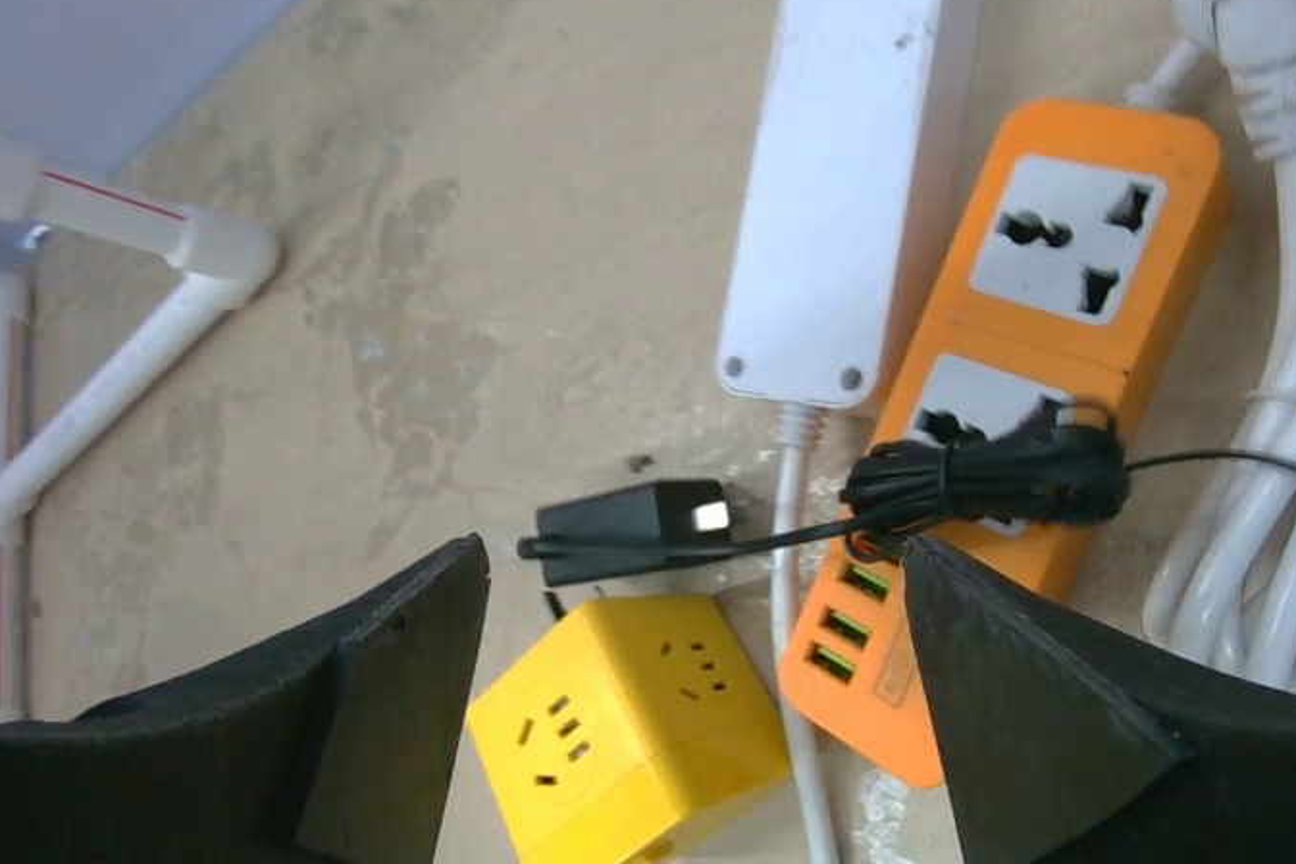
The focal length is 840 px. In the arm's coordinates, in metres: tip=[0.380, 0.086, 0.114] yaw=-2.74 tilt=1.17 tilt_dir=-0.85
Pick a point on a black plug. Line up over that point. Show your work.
Black plug: pixel (671, 508)
Where the gripper would land: (865, 578)
Gap right in the picture ≈ -0.059 m
Gap up in the picture ≈ 0.022 m
Picture right, in the arm's axes = (cos(yaw), sin(yaw)) = (cos(-2.74), sin(-2.74)) = (-0.920, -0.391)
Picture up, in the arm's axes = (-sin(yaw), cos(yaw)) = (0.391, -0.920)
Move = gap right × picture right + gap up × picture up = -0.059 × (-0.920, -0.391) + 0.022 × (0.391, -0.920) = (0.063, 0.003) m
New position = tip + move = (0.380, 0.086) + (0.063, 0.003) = (0.443, 0.089) m
Distance to move = √(0.063² + 0.003²) = 0.063 m
Lined up before moving (within 0.02 m)? 0.063 ≥ 0.02, so no
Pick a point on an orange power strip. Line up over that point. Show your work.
Orange power strip: pixel (1096, 214)
Where the gripper would land: (865, 578)
Gap right in the picture ≈ 0.061 m
Gap up in the picture ≈ 0.076 m
Picture right, in the arm's axes = (cos(yaw), sin(yaw)) = (cos(-2.74), sin(-2.74)) = (-0.920, -0.391)
Picture up, in the arm's axes = (-sin(yaw), cos(yaw)) = (0.391, -0.920)
Move = gap right × picture right + gap up × picture up = 0.061 × (-0.920, -0.391) + 0.076 × (0.391, -0.920) = (-0.026, -0.094) m
New position = tip + move = (0.380, 0.086) + (-0.026, -0.094) = (0.354, -0.008) m
Distance to move = √((-0.026)² + (-0.094)²) = 0.098 m
Lined up before moving (within 0.02 m)? 0.098 ≥ 0.02, so no
